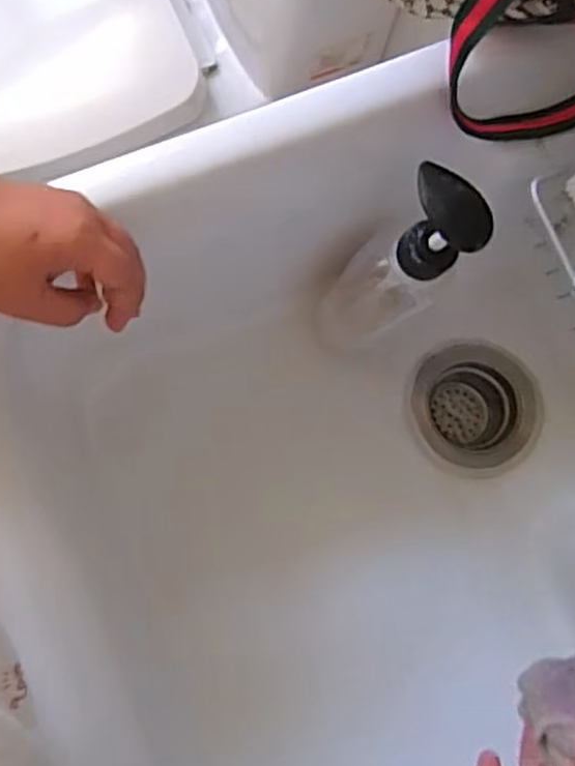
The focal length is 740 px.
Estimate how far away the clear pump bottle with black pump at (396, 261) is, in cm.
51.3
